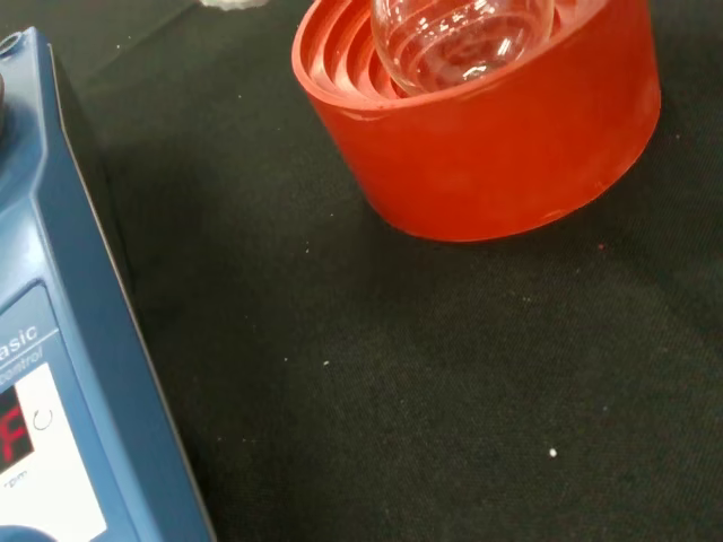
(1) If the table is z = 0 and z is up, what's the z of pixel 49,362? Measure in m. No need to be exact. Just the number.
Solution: 0.05
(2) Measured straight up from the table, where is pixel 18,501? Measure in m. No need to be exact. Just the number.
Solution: 0.04
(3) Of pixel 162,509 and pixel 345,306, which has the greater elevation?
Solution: pixel 162,509
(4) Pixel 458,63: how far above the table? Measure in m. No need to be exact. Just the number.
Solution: 0.03
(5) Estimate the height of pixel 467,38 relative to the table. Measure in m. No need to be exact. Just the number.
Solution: 0.03
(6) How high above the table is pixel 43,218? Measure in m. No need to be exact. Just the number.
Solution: 0.06
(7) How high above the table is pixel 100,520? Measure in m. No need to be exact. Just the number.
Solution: 0.04
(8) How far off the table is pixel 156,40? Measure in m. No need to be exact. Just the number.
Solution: 0.00
